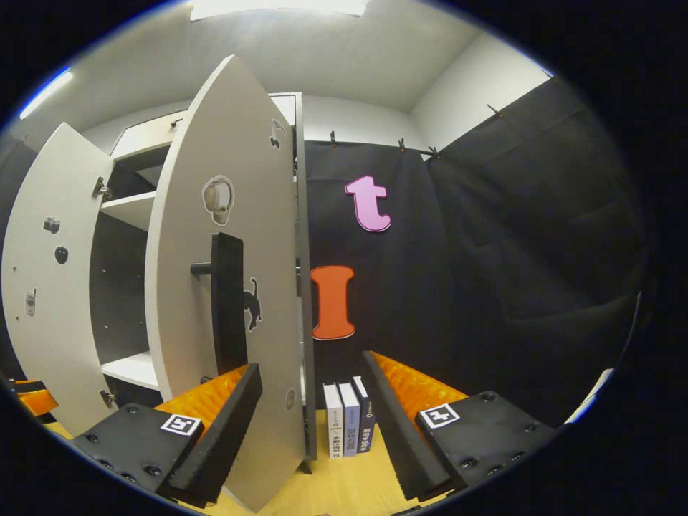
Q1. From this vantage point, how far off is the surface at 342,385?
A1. 57.7 cm

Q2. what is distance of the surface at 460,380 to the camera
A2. 79.4 cm

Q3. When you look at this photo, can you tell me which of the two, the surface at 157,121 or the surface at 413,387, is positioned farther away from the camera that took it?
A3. the surface at 157,121

